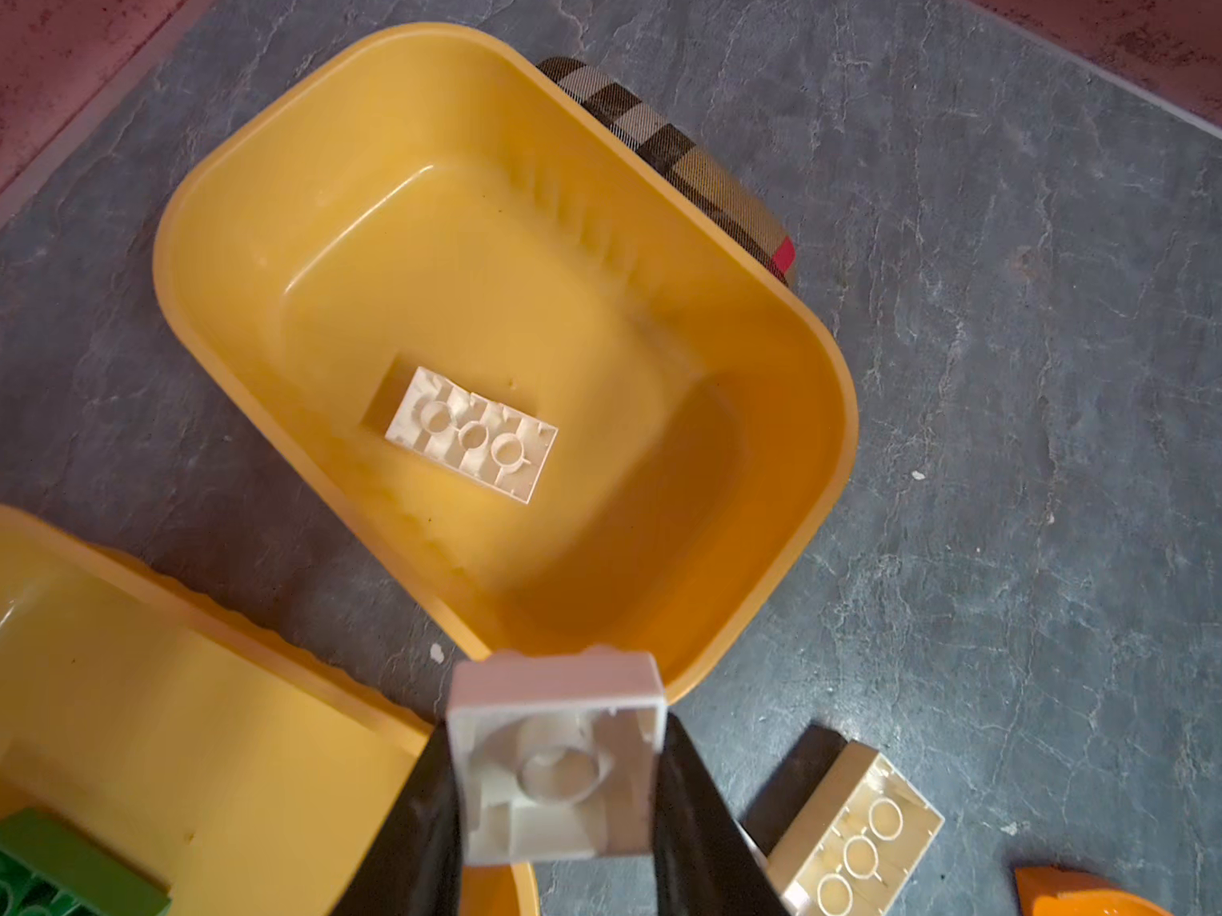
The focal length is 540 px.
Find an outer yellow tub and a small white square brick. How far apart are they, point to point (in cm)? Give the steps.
Outer yellow tub: pixel (818, 363), depth ≈ 19.9 cm
Small white square brick: pixel (554, 753), depth ≈ 8.2 cm
Gap in the image plane ≈ 12.0 cm
Depth gap = 19.9 − 8.2 = 11.7 cm
Total distance = √(gap in the image plane² + depth gap²) = √(12.0² + 11.7²) = 16.8 cm
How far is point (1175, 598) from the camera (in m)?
0.250
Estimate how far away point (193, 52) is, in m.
0.287
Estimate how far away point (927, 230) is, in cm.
28.7
